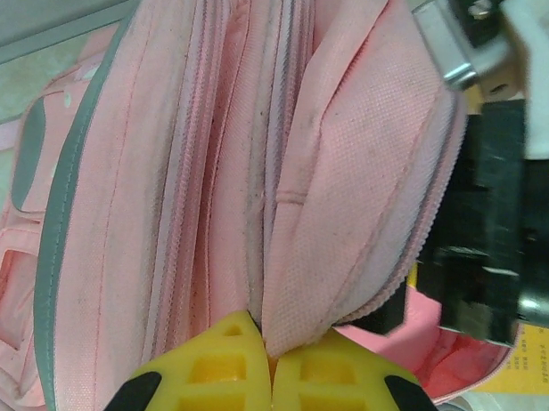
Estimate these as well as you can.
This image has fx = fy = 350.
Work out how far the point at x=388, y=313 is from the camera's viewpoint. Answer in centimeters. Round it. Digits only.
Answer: 10
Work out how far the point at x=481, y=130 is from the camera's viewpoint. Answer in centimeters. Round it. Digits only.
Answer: 8
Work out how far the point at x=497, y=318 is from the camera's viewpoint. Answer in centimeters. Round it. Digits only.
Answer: 8
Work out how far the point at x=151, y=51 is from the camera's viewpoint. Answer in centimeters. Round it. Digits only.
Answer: 12
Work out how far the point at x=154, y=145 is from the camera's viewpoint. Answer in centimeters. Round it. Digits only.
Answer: 11
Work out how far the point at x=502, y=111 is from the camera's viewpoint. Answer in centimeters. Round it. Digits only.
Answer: 8
